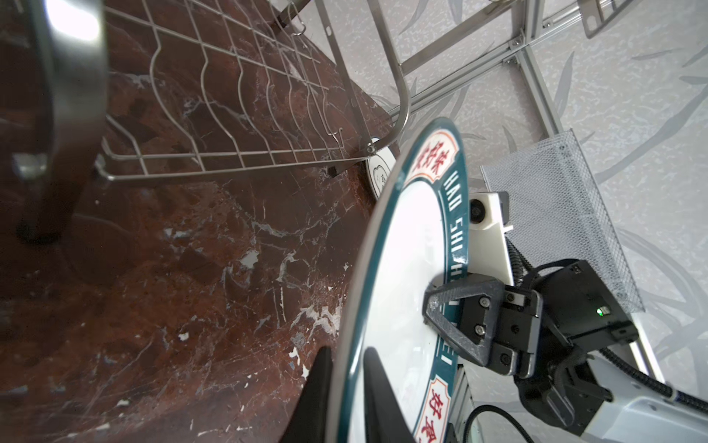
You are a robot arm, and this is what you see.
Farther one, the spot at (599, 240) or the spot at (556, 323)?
the spot at (599, 240)

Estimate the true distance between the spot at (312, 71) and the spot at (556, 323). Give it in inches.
18.9 in

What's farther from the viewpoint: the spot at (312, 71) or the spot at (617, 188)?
the spot at (617, 188)

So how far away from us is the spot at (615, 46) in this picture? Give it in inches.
21.9 in

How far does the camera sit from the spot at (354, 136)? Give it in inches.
20.3 in

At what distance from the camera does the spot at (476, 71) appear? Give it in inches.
27.0 in

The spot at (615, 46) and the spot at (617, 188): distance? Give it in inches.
11.7 in

